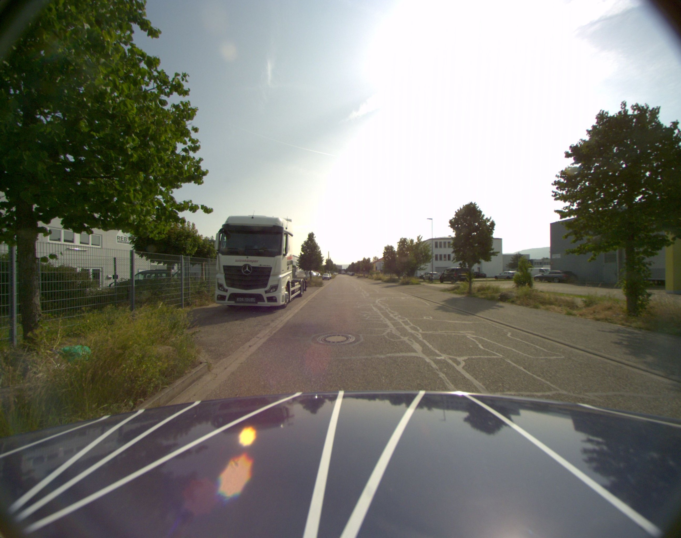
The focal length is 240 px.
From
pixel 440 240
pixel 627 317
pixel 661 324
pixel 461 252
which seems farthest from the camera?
pixel 440 240

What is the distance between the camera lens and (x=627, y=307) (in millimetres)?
6699

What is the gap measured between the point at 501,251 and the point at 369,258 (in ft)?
109

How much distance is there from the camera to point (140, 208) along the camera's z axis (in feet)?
9.17

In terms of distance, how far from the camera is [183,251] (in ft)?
36.3

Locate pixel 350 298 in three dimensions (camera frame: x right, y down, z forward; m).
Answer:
(0.55, 1.69, 15.32)

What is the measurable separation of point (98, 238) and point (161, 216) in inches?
29.8

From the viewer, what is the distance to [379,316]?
8.95 meters

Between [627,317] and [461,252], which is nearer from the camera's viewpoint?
[627,317]

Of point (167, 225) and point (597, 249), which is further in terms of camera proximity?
point (597, 249)

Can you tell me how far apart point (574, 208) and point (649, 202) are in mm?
1663

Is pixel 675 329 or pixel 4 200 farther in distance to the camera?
pixel 675 329

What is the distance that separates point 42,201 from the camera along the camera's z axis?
2480 mm

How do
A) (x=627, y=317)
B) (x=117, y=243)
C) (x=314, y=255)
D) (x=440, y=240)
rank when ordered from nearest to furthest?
1. (x=117, y=243)
2. (x=627, y=317)
3. (x=314, y=255)
4. (x=440, y=240)

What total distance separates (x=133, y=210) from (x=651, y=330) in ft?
35.5

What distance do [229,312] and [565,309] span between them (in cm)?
1301

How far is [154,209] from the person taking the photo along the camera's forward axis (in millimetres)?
2902

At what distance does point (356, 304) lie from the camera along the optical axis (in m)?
12.1

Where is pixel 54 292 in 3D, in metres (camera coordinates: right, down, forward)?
(-12.36, 0.89, 10.29)

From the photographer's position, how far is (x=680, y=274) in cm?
1389

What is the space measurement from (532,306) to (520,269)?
28.0 feet

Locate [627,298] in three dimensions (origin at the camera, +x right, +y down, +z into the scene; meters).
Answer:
(7.97, 0.76, 6.67)

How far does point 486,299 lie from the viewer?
1307 cm
